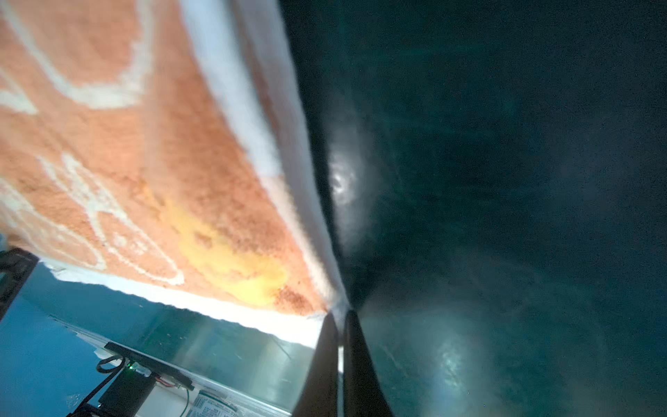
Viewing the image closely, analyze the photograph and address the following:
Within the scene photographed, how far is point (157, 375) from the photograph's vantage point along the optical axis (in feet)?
1.267

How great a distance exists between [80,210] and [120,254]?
0.027m

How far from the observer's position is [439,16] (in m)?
0.037

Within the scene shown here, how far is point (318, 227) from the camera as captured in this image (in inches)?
2.64

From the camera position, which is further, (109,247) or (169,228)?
(109,247)

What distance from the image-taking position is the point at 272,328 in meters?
0.124

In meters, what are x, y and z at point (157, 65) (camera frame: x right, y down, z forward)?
(-0.035, -0.024, 0.046)

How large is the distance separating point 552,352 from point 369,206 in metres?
0.077

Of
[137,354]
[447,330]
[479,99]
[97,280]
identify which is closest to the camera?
[479,99]

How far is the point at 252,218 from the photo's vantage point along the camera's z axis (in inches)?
2.66

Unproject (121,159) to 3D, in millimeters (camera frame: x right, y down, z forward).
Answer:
(-59, -9, 65)

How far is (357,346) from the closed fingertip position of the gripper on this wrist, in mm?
23

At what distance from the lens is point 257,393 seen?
0.914 feet

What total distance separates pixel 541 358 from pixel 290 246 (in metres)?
0.091

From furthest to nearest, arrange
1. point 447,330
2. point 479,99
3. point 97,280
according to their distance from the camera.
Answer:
point 97,280, point 447,330, point 479,99

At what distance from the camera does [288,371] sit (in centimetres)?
19.0

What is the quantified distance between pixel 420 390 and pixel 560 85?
143 millimetres

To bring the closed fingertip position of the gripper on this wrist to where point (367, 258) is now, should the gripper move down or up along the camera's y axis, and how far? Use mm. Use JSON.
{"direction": "up", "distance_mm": 32}

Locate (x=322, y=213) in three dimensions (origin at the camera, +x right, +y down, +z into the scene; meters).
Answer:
(-0.004, 0.005, 0.065)

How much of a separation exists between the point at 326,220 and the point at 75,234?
0.449 ft

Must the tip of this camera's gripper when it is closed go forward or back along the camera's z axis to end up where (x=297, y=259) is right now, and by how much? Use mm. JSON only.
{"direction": "back", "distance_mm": 20}

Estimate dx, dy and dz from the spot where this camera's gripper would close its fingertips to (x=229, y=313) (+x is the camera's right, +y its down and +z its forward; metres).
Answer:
(-0.058, 0.011, 0.035)

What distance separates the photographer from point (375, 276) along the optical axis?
0.258ft

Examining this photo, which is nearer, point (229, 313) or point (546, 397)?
point (546, 397)

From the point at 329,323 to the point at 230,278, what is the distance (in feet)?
0.143

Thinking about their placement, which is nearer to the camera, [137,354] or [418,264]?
[418,264]

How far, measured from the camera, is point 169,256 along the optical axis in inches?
3.89
